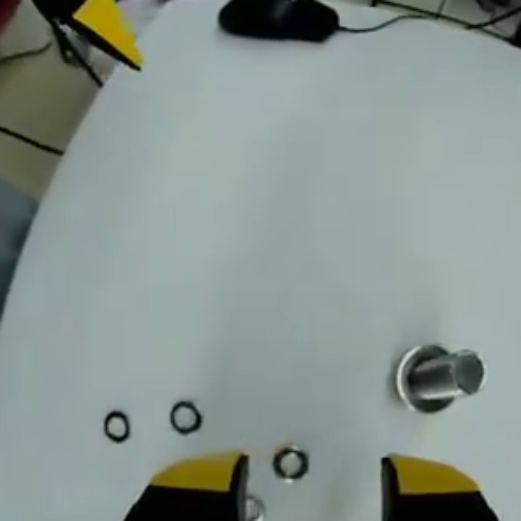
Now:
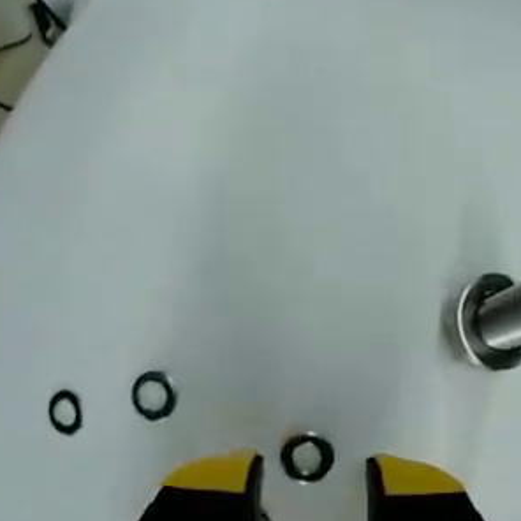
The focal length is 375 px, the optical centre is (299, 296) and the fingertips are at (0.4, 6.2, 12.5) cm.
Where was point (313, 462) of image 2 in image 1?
[294, 467]
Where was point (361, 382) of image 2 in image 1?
[330, 416]
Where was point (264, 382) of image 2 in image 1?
[264, 411]
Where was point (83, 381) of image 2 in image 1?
[131, 404]
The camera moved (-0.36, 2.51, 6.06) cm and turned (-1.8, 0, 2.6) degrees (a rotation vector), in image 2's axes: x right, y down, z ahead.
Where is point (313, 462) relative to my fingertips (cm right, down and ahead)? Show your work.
In image 1: (294, 467)
Lens distortion: large, but it has little effect on this depth
Corrected for the turn = (294, 467) rotated by (1.8, 0, -2.6) degrees = (301, 453)
Shift in x = 301 − 313 = -12 px
Pixels from centre = 301 − 299 = 2 px
Depth = (focal length × move right − pixels from centre × move ahead) ÷ shift = (375 × (-0.36) − 2 × 6.06) ÷ (-12) = (-135 − 12.12) ÷ (-12) = -147.12 ÷ (-12) = 12.3 cm
Right of the camera ≈ 0.5 cm
Down from the camera ≈ 5.8 cm
From the fingertips = (right, down, depth) − fingertips = (0.5, 5.8, 12.3) − (0.4, 6.2, 12.5) = (0.1, -0.4, -0.2) cm
Between the fingers? yes
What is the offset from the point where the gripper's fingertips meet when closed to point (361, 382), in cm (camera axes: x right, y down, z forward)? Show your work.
In image 1: (330, 416)
Lens distortion: small
Corrected for the turn = (330, 416) rotated by (1.8, 0, -2.6) degrees = (335, 402)
Shift in x = 335 − 361 = -26 px
Pixels from centre = 335 − 299 = 36 px
Depth = (focal length × move right − pixels from centre × move ahead) ÷ shift = (375 × (-0.36) − 36 × 6.06) ÷ (-26) = (-135 − 218.16) ÷ (-26) = -353.16 ÷ (-26) = 13.6 cm
Right of the camera = (x − centre x) × depth ÷ focal length = (361 − 299) × 13.6 ÷ 375 = 2.2 cm
Down from the camera = (y − centre y) × depth ÷ focal length = (382 − 296) × 13.6 ÷ 375 = 3.1 cm
From the fingertips = (right, down, depth) − fingertips = (2.2, 3.1, 13.6) − (0.4, 6.2, 12.5) = (1.8, -3.1, 1.1) cm
Between the fingers? no
